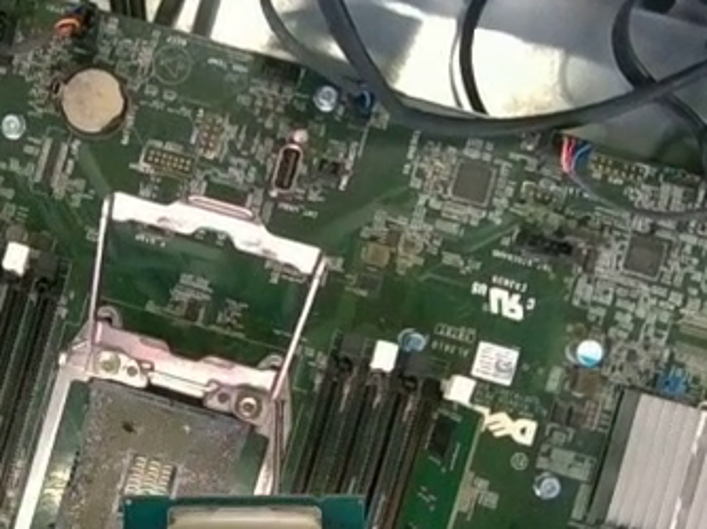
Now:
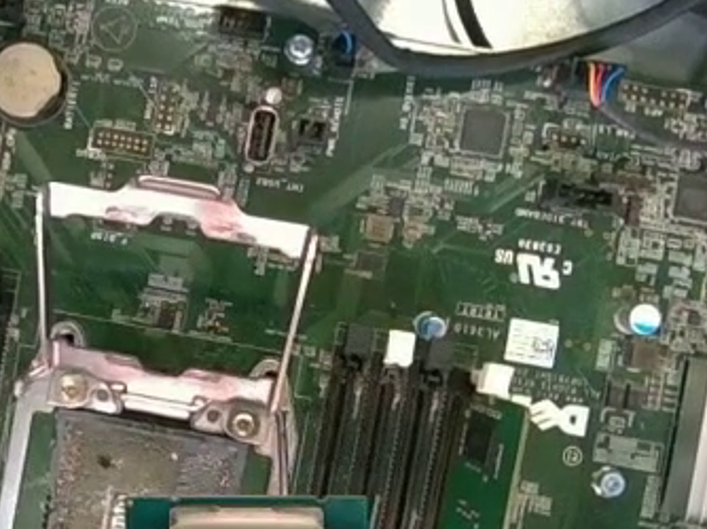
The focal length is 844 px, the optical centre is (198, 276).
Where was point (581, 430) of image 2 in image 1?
[528, 440]
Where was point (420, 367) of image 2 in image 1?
[399, 373]
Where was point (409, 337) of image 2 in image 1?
[393, 348]
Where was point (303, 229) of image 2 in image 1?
[316, 251]
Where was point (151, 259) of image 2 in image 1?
[183, 261]
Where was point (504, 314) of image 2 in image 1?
[474, 337]
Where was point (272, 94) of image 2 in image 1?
[299, 134]
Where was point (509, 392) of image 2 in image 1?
[470, 401]
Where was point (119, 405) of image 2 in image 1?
[145, 380]
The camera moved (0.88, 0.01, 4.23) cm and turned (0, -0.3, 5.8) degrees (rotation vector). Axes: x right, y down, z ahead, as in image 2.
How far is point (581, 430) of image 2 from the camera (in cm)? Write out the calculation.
Match in image 1: (528, 440)
Lens distortion: small
With the camera's turn undone = (528, 440) rotated by (0, 0.3, -5.8) degrees = (548, 406)
Disparity in x = 548 - 581 = -33 px
Pixels from centre = 548 - 198 = 350 px
Depth = (focal length * move right - pixels from centre * move ahead) / disparity = (844 * 0.88 - 350 * 4.23) / (-33) = (742.72 - 1480.5) / (-33) = -737.78 / (-33) = 22.4 cm
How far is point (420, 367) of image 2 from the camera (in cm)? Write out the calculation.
Match in image 1: (399, 373)
Lens distortion: small
With the camera's turn undone = (399, 373) rotated by (0, 0.3, -5.8) degrees = (412, 352)
Disparity in y = 352 - 367 = -15 px
Pixels from centre = 352 - 276 = 76 px
Depth = (focal length * move down - pixels from centre * move ahead) / disparity = (844 * 0.01 - 76 * 4.23) / (-15) = (8.44 - 321.48) / (-15) = -313.04 / (-15) = 20.9 cm
